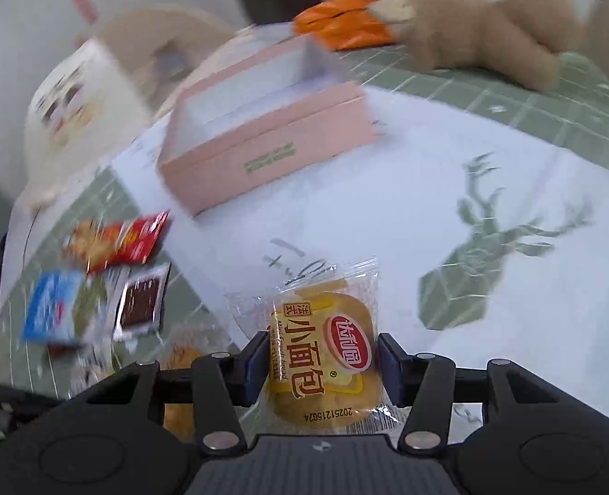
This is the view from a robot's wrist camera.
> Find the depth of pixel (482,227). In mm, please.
214 mm
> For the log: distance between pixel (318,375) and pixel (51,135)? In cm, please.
74.5 cm
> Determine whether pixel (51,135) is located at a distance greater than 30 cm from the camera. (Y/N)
Y
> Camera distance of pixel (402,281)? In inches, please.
8.4 in
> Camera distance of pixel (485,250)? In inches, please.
8.0 in
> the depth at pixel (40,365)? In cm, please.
29.2 cm
